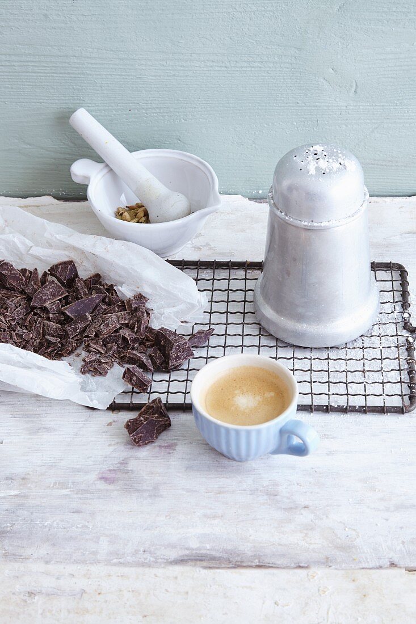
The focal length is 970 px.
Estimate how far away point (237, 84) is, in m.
0.79
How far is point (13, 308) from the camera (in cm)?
73.0
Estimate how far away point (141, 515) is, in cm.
61.2
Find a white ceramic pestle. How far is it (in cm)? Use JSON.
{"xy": [130, 171], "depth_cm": 77.8}
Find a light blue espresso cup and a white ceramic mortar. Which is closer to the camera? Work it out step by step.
Light blue espresso cup: pixel (252, 434), depth ≈ 60.5 cm
White ceramic mortar: pixel (169, 175), depth ≈ 82.4 cm
Comparison: 60.5 < 82.4
Answer: light blue espresso cup
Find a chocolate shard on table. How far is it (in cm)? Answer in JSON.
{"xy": [148, 423], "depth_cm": 65.0}
